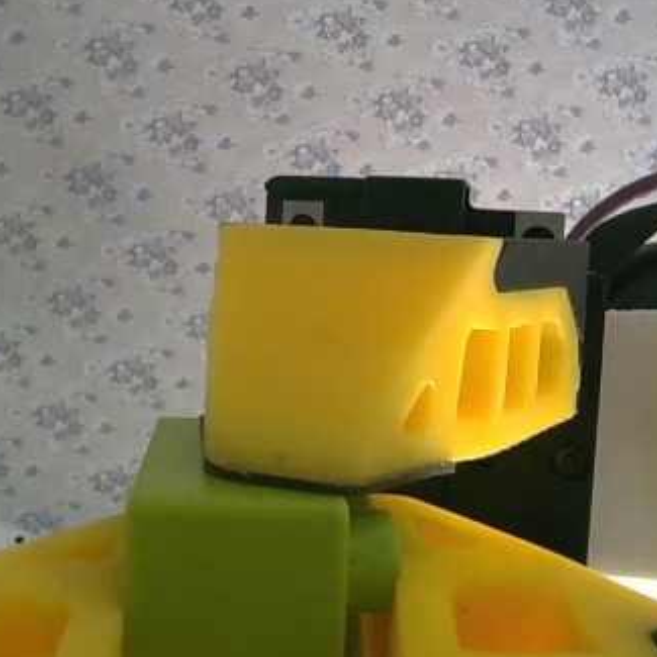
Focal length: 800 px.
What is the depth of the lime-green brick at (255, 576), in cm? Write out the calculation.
Actual size: about 1.9 cm
Endpoints: (127, 574), (347, 579)
Size in the image = sqrt((347 - 127)^2 + (579 - 574)^2) = 220 px
Depth = focal length * actual size / size in the image = 800 * 1.9 / 220 = 6.9 cm
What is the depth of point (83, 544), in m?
0.077
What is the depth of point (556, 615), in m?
0.065
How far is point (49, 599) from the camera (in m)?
0.069
